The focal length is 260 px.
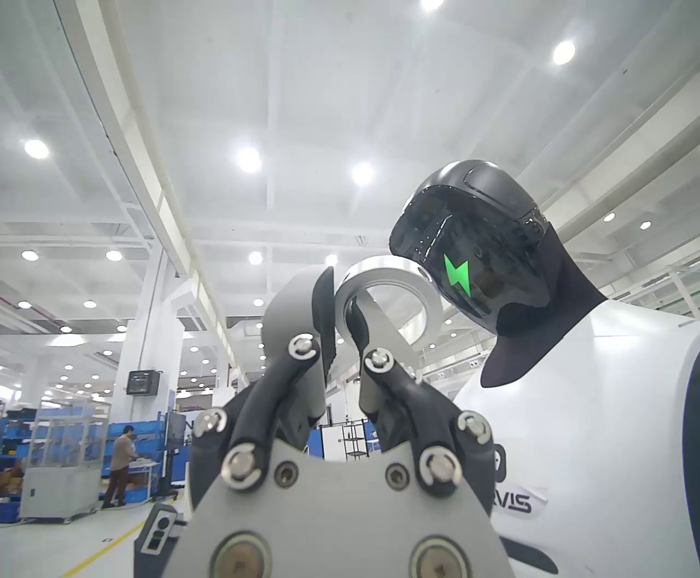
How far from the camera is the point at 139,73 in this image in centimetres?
306.2

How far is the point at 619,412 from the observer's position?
0.565 ft

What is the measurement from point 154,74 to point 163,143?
0.924 meters

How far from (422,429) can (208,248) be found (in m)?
6.314

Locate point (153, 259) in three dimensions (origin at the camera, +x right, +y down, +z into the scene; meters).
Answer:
(-3.899, -0.693, 5.288)

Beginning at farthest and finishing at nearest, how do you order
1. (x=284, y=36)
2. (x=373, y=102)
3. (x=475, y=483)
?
(x=373, y=102) > (x=284, y=36) > (x=475, y=483)

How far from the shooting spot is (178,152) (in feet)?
12.832

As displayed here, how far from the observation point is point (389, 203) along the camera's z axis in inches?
200.96

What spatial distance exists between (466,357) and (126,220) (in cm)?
861.6

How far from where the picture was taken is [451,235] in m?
0.321

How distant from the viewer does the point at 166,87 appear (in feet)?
10.622

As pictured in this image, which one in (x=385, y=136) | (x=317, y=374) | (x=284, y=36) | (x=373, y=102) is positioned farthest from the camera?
(x=385, y=136)

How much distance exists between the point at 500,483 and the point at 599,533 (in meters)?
0.075

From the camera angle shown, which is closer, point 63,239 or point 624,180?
point 624,180

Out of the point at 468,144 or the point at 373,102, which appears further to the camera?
the point at 468,144

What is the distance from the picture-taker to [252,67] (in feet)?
10.485

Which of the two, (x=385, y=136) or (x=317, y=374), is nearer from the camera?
(x=317, y=374)

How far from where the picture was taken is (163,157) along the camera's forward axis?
3.911 m

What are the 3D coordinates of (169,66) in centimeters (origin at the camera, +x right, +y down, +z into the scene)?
(-217.0, -285.2, 306.5)

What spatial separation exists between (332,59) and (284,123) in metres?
1.040

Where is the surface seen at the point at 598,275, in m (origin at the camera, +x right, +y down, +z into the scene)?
(5.857, -0.389, 5.630)

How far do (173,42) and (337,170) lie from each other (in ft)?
8.764

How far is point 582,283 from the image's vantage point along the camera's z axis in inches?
11.56
